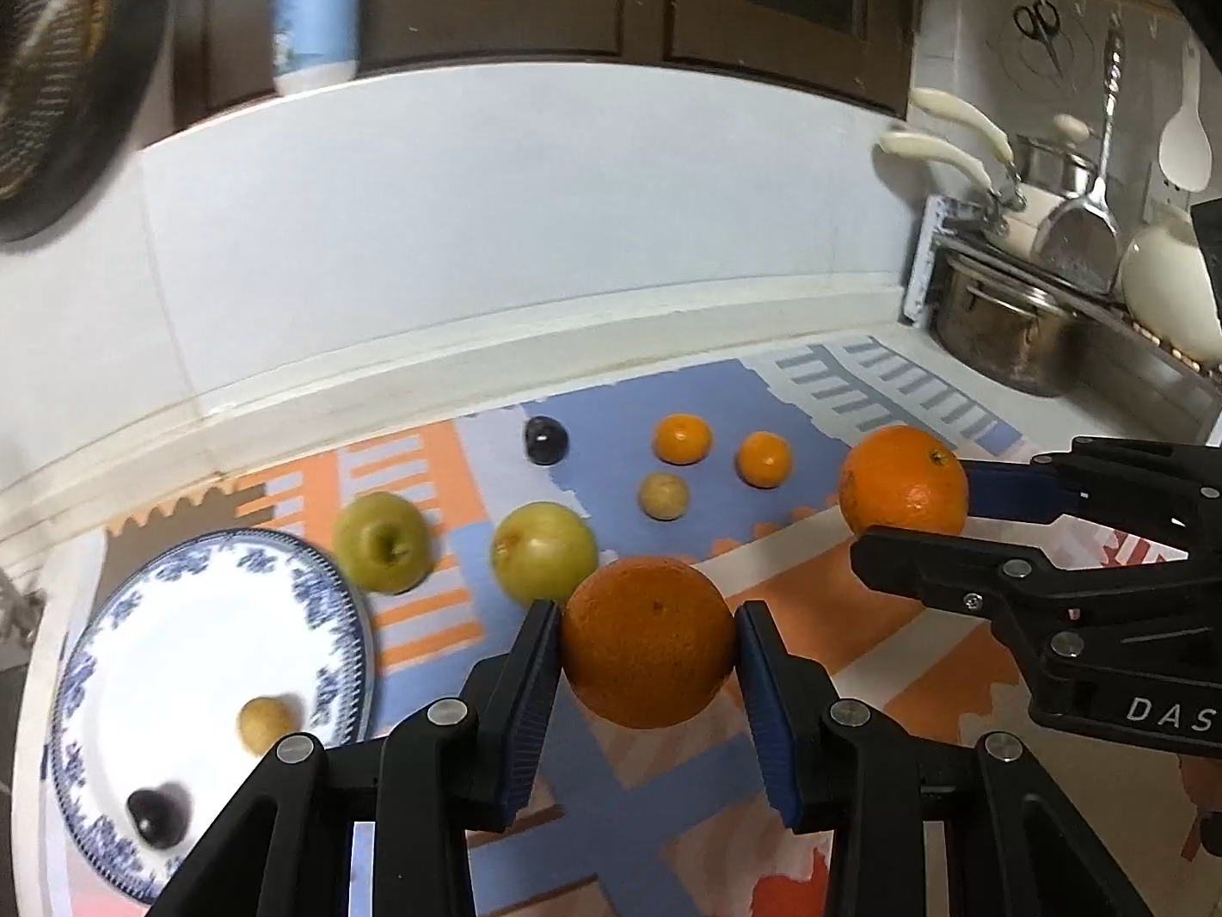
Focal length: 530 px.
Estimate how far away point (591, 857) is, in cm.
14.9
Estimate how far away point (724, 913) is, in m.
0.133
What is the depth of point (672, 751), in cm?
18.5
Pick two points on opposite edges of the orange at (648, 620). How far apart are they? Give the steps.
Actual span ≈ 3.9 cm
Opposite edges: (648, 556), (648, 728)
Apparent span = 728 - 556 = 172 px
